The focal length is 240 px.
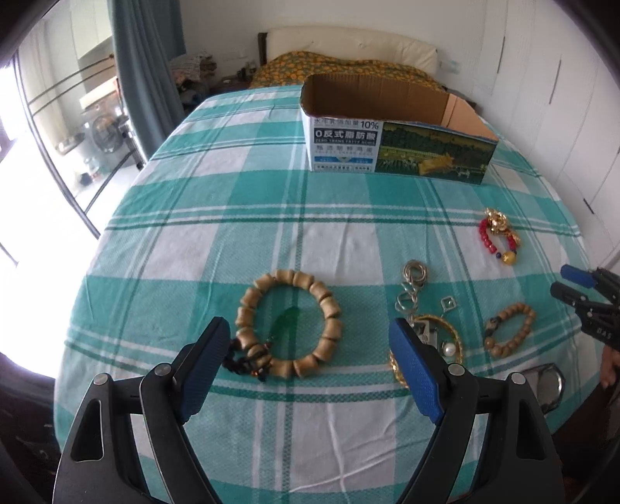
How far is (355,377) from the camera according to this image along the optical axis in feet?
0.526

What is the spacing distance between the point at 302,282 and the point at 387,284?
0.251 feet

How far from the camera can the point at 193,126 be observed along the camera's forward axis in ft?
1.434

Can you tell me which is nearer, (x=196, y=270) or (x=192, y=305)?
(x=192, y=305)

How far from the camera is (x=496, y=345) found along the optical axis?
0.155 meters

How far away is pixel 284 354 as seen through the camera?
17.1 centimetres

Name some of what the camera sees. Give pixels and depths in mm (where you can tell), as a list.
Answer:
- small brown bead bracelet (510, 329)
- open cardboard box (391, 128): 243 mm
- gold bangle (460, 344)
- silver keyring chain (413, 286)
- chunky tan wooden bracelet (289, 324)

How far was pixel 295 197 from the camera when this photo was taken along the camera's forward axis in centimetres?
27.5

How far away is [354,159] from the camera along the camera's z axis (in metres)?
0.287

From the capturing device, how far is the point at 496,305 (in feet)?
0.608

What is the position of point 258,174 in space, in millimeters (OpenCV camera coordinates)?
(-66, -111, 305)

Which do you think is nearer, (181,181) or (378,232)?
(378,232)

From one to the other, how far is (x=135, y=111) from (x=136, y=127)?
12.0 cm

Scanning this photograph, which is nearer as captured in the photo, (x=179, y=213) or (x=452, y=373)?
(x=452, y=373)

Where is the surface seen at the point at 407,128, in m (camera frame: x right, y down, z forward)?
(0.119, -0.154, 0.240)

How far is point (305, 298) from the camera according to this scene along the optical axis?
0.200m

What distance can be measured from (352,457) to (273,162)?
350mm

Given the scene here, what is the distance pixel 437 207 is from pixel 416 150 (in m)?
0.079
